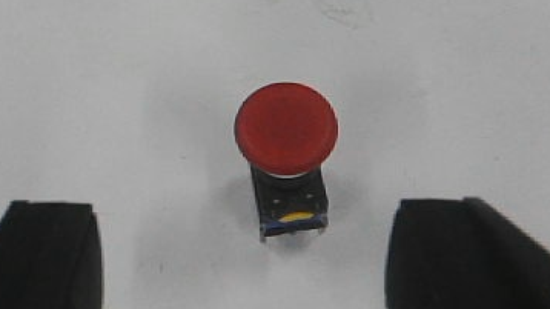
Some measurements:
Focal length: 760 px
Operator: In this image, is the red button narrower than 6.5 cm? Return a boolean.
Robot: True
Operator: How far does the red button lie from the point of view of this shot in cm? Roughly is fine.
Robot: 28 cm
